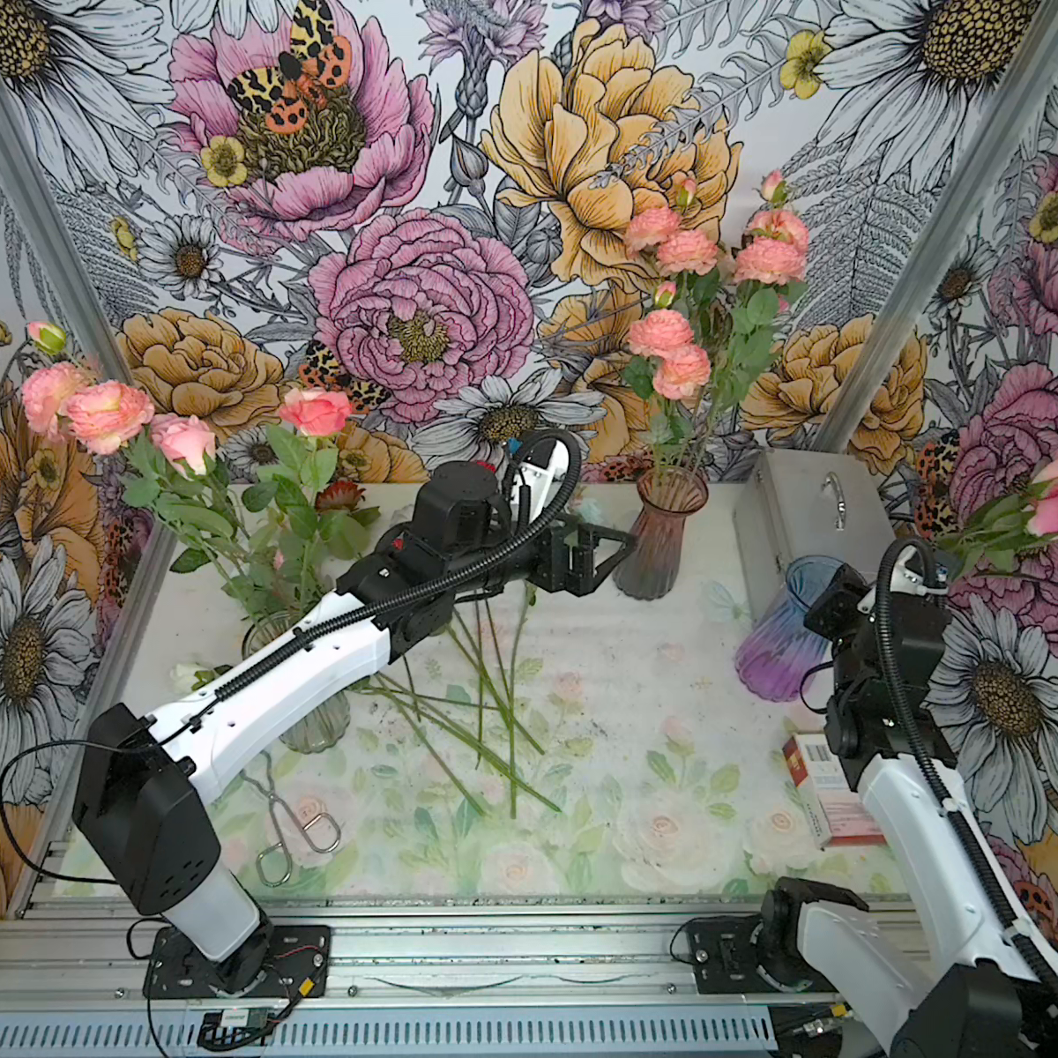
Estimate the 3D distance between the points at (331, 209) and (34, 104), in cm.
35.8
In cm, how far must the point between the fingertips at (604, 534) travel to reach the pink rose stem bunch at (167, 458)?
45.1
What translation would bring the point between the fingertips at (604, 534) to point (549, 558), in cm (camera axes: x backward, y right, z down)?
8.2, -6.8, 2.4
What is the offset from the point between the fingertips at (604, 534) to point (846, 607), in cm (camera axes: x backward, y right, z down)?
-0.8, 25.9, 7.7
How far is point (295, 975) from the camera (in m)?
0.74
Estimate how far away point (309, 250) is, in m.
0.94
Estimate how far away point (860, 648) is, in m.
0.62
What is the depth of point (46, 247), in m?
0.89
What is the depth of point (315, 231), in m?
0.92
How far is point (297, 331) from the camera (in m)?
1.03
